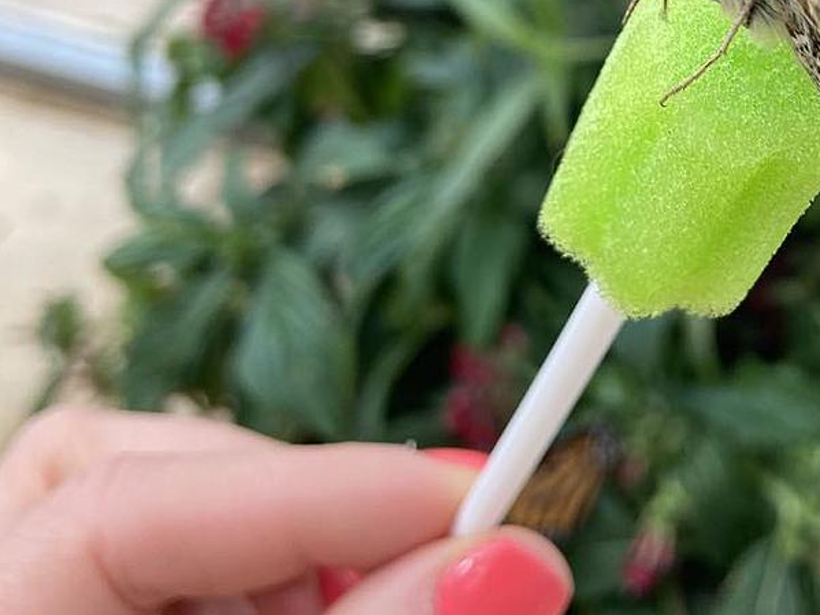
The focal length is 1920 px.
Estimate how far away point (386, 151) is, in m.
0.38
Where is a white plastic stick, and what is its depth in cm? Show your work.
Pixel: (540, 412)
Edges: (468, 533), (605, 303)
Span in pixels = sqrt((605 - 468)^2 + (533 - 303)^2) = 268 px
True span ≈ 2.5 cm
Depth = focal length * true span / span in pixels = 1920 * 2.5 / 268 = 17.9 cm
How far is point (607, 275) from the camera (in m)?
0.17
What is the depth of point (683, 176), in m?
0.17
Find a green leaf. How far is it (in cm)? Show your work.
Pixel: (468, 170)
Edges: (405, 274), (531, 74)
Span in pixels = sqrt((531 - 405)^2 + (274 - 74)^2) = 236 px
True span ≈ 4.3 cm
Depth = focal length * true span / span in pixels = 1920 * 4.3 / 236 = 35.0 cm
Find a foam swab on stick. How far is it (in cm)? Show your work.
Pixel: (664, 202)
Edges: (463, 534), (759, 41)
Span in pixels = sqrt((759 - 463)^2 + (534 - 41)^2) = 575 px
True span ≈ 5.2 cm
Depth = focal length * true span / span in pixels = 1920 * 5.2 / 575 = 17.4 cm
